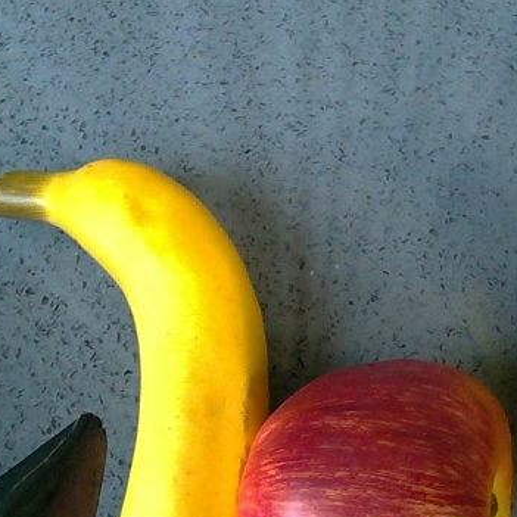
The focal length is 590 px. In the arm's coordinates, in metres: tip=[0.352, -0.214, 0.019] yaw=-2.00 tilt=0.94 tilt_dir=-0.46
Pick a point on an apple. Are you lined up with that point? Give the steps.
Apple: at (374, 516)
Spot straight below the gripper: (317, 463)
Gap right in the picture ≈ 0.012 m
Gap up in the picture ≈ -0.011 m
Picture right, in the arm's axes = (cos(yaw), sin(yaw)) = (cos(-2.00), sin(-2.00)) = (-0.416, -0.909)
Picture up, in the arm's axes = (-sin(yaw), cos(yaw)) = (0.909, -0.416)
Move = gap right × picture right + gap up × picture up = 0.012 × (-0.416, -0.909) + (-0.011) × (0.909, -0.416) = (-0.015, -0.006) m
Goal = tip + move = (0.352, -0.214) + (-0.015, -0.006) = (0.337, -0.220) m
Distance to move = √((-0.015)² + (-0.006)²) = 0.016 m
Lined up (within 0.02 m)? 0.016 < 0.02, so yes
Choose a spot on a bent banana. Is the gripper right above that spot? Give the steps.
Bent banana: at (190, 394)
Spot straight below the gripper: (317, 463)
Gap right in the picture ≈ -0.031 m
Gap up in the picture ≈ 0.023 m
Picture right, in the arm's axes = (cos(yaw), sin(yaw)) = (cos(-2.00), sin(-2.00)) = (-0.416, -0.909)
Picture up, in the arm's axes = (-sin(yaw), cos(yaw)) = (0.909, -0.416)
Move = gap right × picture right + gap up × picture up = -0.031 × (-0.416, -0.909) + 0.023 × (0.909, -0.416) = (0.034, 0.019) m
Goal = tip + move = (0.352, -0.214) + (0.034, 0.019) = (0.386, -0.195) m
Distance to move = √(0.034² + 0.019²) = 0.039 m
Lined up (within 0.02 m)? 0.039 ≥ 0.02, so no
